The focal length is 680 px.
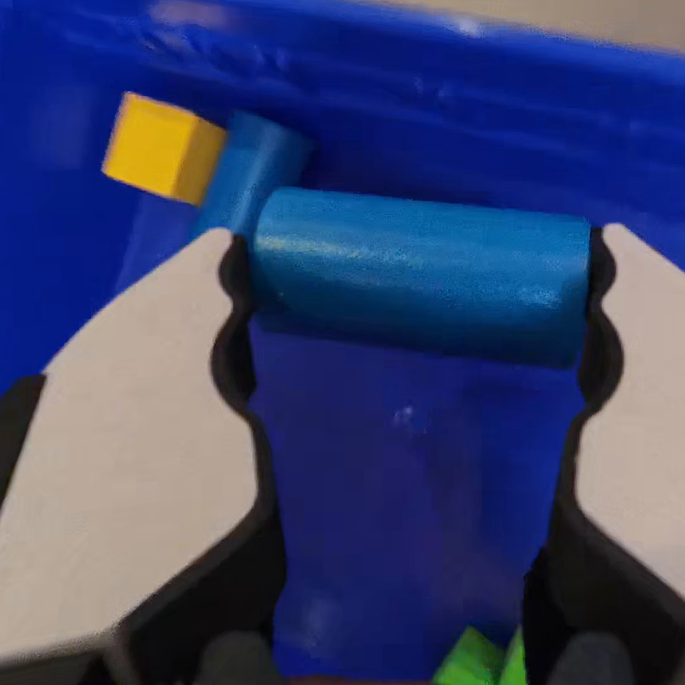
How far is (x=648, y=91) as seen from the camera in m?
0.131

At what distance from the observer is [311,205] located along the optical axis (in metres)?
0.125

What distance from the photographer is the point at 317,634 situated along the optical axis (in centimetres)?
26.3

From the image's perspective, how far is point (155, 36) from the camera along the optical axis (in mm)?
199

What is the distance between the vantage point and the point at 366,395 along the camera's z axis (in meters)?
0.253

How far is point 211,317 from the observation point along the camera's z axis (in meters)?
0.103

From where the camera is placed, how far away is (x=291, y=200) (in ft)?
0.414

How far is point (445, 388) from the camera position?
242 mm
